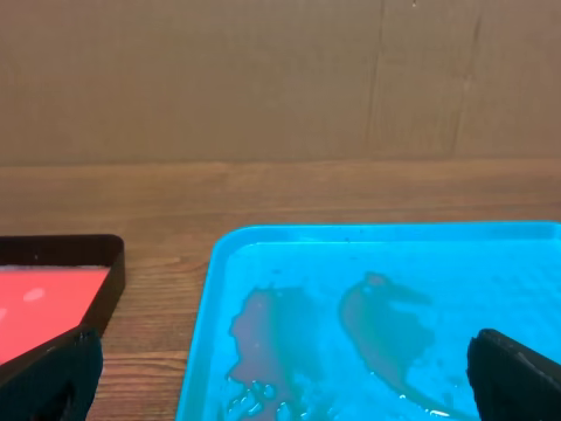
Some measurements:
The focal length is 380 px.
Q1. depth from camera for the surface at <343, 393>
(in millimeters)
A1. 258 mm.

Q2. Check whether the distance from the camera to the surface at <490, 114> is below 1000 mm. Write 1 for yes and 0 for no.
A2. 1

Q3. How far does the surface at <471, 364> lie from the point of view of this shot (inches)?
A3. 4 in.

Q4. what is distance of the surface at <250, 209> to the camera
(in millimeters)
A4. 481 mm.

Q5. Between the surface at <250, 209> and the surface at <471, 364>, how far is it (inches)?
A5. 16 in.

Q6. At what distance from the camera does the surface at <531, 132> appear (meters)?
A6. 0.61 m.

